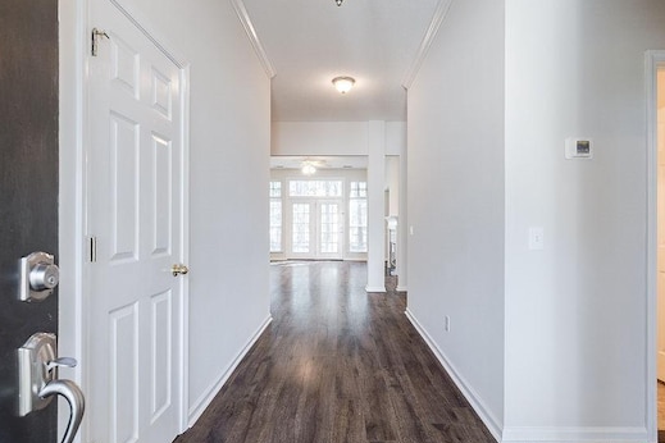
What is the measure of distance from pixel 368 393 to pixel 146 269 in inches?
64.4

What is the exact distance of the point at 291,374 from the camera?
9.19ft

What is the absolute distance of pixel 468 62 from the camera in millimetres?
2479

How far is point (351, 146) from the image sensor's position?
617 cm

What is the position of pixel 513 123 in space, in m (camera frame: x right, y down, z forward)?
(0.94, -0.51, 1.94)

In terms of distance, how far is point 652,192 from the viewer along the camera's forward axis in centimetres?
193

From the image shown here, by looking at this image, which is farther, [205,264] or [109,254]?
[205,264]

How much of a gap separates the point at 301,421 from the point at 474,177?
1.79m

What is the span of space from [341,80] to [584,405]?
369 centimetres

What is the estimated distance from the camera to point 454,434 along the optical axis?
2.01m

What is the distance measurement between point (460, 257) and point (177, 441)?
203 centimetres

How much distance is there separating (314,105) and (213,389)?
4046 mm

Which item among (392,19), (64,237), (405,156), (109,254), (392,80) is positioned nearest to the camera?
(64,237)

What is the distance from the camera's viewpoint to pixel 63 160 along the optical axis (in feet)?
3.83

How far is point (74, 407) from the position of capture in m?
0.49

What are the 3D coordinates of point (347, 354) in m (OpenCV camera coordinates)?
(0.14, 1.16, 3.25)

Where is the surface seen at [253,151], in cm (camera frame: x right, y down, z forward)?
(-72, -63, 345)

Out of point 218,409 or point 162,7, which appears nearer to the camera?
point 162,7

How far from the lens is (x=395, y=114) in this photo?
579 cm

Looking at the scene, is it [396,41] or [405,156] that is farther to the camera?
[405,156]

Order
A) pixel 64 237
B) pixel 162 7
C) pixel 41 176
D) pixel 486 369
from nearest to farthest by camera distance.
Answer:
pixel 41 176, pixel 64 237, pixel 162 7, pixel 486 369

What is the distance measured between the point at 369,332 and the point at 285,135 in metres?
3.59

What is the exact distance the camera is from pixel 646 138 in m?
1.93
